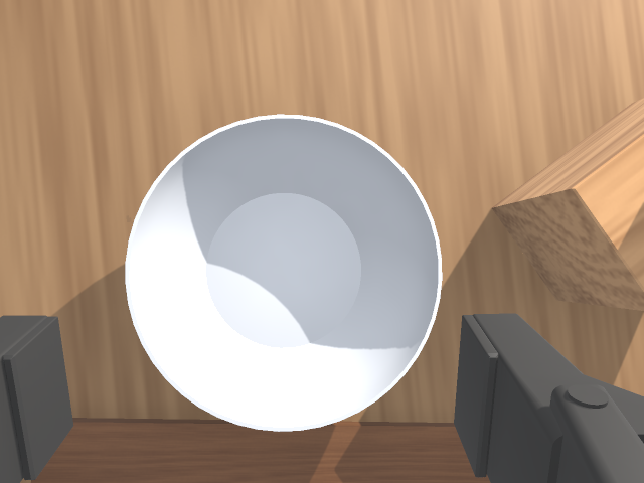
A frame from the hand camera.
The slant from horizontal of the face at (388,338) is 53 degrees.
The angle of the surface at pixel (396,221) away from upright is 38 degrees.
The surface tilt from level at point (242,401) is 58 degrees.
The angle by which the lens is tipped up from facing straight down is 7 degrees.
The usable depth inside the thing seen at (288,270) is 25 mm.
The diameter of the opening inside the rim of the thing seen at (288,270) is 90 mm.
